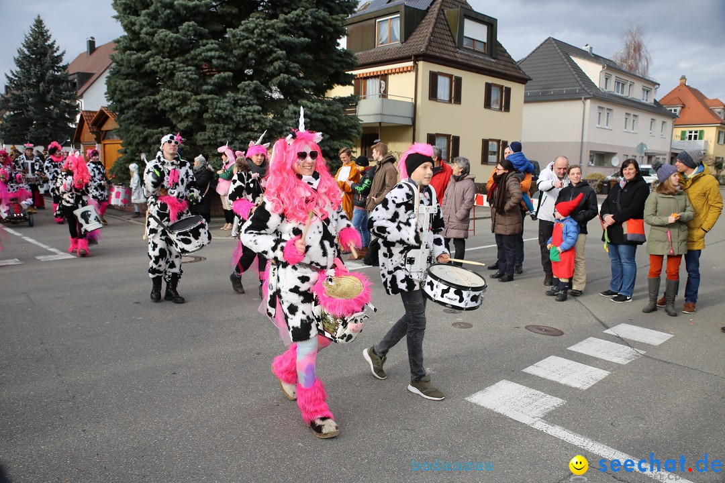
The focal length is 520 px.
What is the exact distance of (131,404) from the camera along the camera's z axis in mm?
3863

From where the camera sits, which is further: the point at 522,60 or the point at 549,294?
the point at 522,60

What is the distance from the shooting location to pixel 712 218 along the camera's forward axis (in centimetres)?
629

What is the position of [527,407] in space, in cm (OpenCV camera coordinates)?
(124, 125, 396)

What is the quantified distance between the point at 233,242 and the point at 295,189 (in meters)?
8.75

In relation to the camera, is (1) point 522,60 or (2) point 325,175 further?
(1) point 522,60

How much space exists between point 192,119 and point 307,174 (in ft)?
40.3

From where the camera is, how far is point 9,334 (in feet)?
17.4

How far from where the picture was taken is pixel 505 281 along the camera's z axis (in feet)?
27.1

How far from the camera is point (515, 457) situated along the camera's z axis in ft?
10.7

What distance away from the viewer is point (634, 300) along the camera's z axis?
7.35 m

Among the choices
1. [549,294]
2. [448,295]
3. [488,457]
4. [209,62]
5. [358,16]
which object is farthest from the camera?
[358,16]

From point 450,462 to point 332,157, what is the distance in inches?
503

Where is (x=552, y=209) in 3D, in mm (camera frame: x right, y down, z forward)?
(2893, -486, 7996)

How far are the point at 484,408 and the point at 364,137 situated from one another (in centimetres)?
2534

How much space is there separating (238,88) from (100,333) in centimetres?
1063

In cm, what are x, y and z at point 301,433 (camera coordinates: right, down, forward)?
(-41, 129, 352)

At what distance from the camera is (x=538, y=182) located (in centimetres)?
834

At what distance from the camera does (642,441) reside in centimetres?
351

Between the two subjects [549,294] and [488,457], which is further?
[549,294]

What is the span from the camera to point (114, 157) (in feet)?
77.3

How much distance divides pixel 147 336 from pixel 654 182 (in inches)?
247

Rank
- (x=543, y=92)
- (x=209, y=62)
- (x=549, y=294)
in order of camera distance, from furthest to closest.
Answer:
1. (x=543, y=92)
2. (x=209, y=62)
3. (x=549, y=294)
